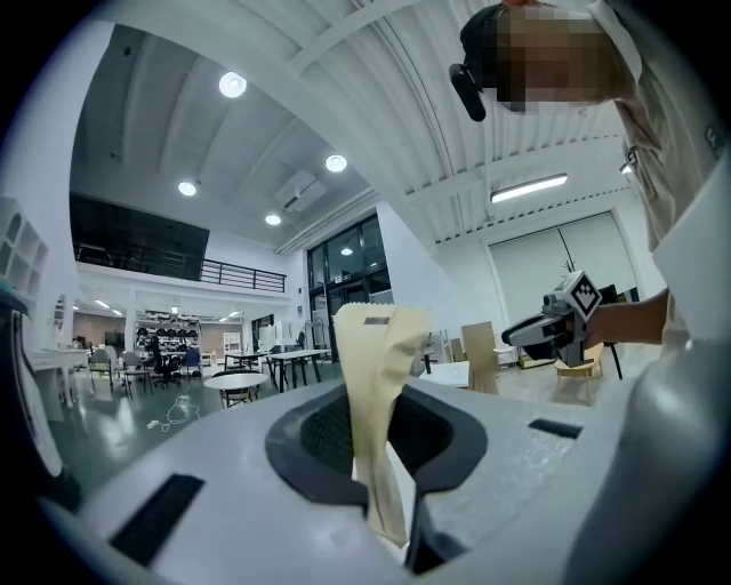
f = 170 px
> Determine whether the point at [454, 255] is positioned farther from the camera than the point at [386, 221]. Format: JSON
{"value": false}
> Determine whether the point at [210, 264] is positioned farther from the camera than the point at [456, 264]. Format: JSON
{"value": true}
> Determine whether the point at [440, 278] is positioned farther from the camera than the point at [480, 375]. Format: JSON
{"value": true}
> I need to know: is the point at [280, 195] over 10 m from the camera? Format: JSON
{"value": false}
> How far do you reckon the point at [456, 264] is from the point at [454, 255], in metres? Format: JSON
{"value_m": 0.22}
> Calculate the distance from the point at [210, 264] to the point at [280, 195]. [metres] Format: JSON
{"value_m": 3.32}
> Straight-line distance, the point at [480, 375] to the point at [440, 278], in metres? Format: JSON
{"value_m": 2.23}
